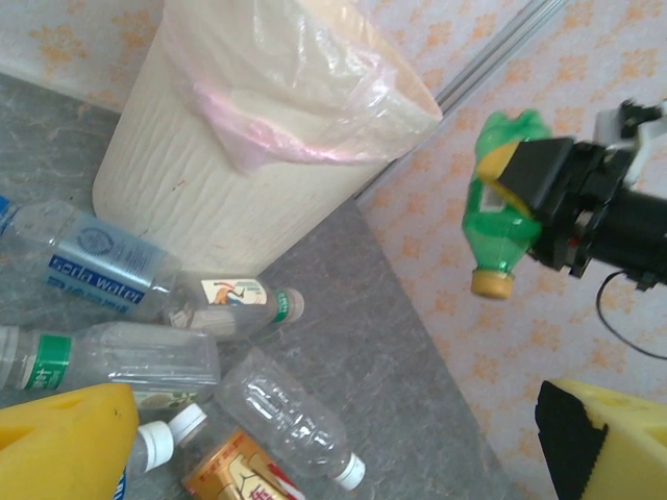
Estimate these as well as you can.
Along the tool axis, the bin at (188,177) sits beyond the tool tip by 27cm.
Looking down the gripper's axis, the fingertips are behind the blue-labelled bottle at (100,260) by 22cm.
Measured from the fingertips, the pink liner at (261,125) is 25cm away.
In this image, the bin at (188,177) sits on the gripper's left.
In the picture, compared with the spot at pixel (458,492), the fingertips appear higher.
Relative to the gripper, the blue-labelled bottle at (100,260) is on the left.
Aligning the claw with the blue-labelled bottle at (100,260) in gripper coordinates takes 19cm to the left and 8cm down.
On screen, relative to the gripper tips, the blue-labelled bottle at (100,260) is higher.
